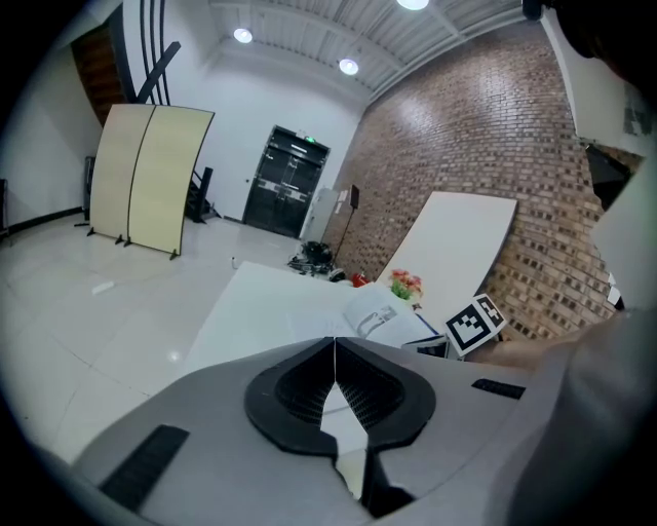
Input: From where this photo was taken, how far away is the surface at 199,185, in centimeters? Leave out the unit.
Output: 324
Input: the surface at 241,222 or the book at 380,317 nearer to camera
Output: book at 380,317
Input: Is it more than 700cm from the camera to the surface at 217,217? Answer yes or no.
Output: No
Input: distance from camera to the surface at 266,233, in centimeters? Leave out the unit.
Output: 448
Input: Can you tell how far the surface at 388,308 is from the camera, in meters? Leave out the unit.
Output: 0.41
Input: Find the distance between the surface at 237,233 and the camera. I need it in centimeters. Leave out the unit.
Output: 344
